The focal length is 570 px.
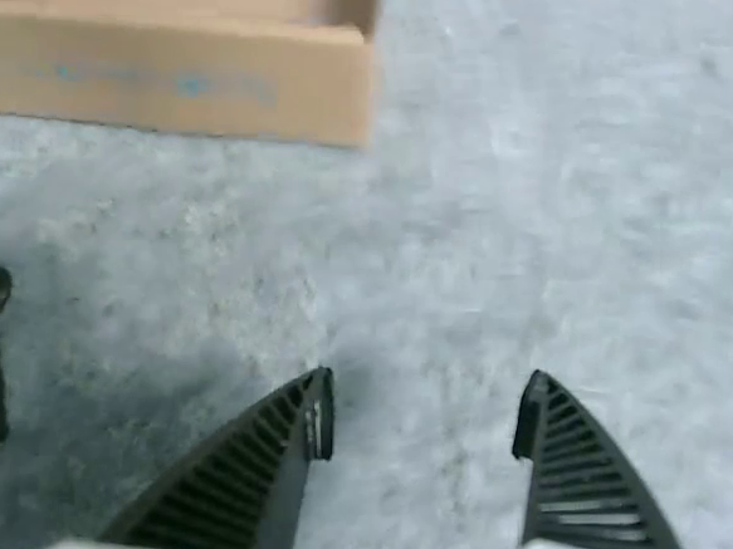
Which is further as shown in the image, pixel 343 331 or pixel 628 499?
pixel 343 331

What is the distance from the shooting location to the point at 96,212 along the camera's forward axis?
0.205m

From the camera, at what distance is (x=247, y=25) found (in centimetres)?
17.6

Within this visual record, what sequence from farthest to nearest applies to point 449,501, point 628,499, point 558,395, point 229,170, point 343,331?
point 229,170, point 343,331, point 449,501, point 558,395, point 628,499

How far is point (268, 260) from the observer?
0.200 metres

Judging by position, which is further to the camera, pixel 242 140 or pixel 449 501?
pixel 242 140

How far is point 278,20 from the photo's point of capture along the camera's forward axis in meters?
0.252

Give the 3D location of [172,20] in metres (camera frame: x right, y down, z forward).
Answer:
(-0.060, -0.078, 0.176)

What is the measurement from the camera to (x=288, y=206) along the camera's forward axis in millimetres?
210

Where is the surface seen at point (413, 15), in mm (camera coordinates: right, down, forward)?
(21, -118, 259)

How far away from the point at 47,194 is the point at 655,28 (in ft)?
0.877

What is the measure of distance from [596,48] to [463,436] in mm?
184

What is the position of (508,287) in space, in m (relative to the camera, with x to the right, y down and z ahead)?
(0.050, 0.004, 0.199)

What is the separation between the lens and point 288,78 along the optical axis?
0.188m

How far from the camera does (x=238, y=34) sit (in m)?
0.175

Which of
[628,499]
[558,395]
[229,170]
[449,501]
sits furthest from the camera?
[229,170]

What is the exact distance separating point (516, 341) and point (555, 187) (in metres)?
0.066

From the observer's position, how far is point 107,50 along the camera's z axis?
0.614ft

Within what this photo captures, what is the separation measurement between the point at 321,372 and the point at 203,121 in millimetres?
124

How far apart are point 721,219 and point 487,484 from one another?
0.137 metres

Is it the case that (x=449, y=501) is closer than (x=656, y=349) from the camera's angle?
Yes

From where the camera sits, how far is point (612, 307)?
0.198 meters

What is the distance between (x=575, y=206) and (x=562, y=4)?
0.113m
